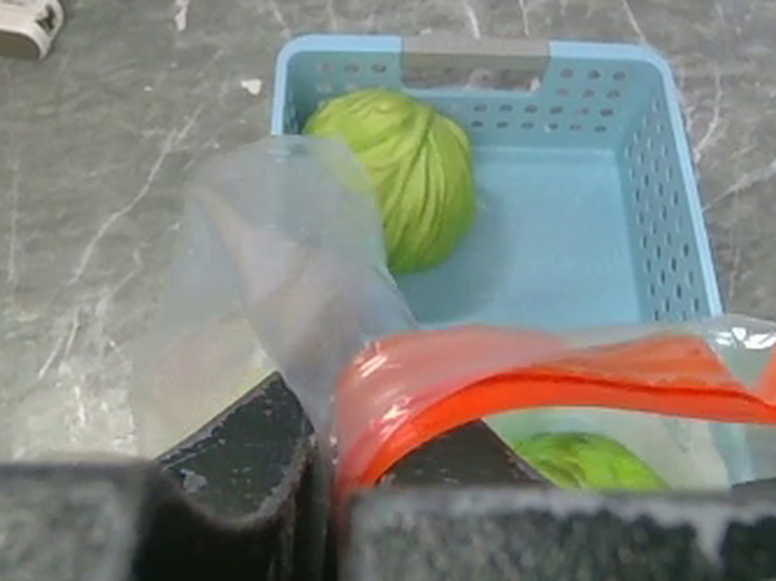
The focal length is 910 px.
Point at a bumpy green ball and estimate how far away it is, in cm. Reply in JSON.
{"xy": [414, 152], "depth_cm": 44.4}
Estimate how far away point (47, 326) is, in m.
0.48
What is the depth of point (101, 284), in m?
0.49
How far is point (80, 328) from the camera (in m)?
0.48
